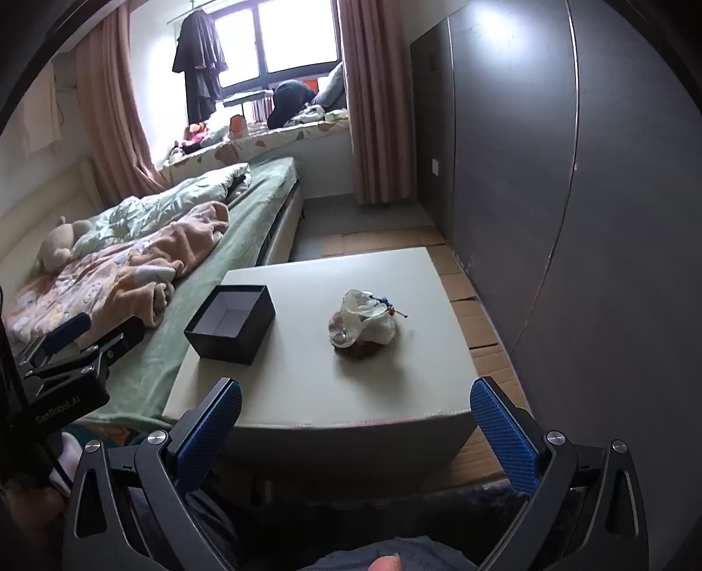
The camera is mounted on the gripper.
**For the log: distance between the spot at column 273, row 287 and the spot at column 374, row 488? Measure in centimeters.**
54.4cm.

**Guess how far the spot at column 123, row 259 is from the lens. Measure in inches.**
21.5in.

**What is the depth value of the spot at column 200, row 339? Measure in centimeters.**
34.6cm.

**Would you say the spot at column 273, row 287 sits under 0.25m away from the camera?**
No.

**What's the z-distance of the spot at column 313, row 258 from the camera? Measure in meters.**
1.407m.

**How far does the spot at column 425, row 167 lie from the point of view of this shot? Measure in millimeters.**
1507mm.

